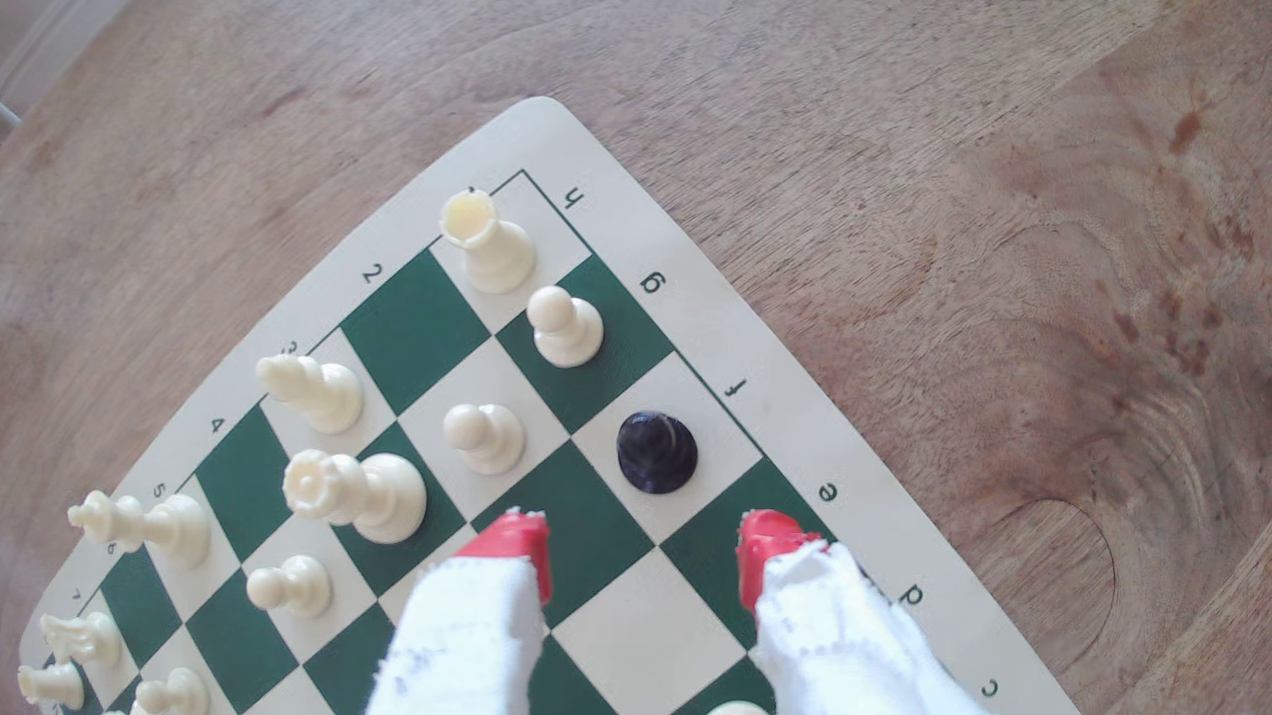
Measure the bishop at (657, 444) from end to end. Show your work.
Real span ≈ 2.2 cm
Edges: (657, 411), (657, 494)
Span in pixels = 494 − 411 = 83 px
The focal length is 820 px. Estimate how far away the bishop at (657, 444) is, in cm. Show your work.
Depth = focal length × real span ÷ span in pixels = 820 × 2.2 ÷ 83 = 21.7 cm
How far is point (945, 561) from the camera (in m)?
0.206
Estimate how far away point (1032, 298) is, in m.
0.222
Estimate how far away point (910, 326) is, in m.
0.223
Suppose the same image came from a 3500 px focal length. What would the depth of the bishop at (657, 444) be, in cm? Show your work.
Depth = focal length × real span ÷ span in pixels = 3500 × 2.2 ÷ 83 = 92.8 cm
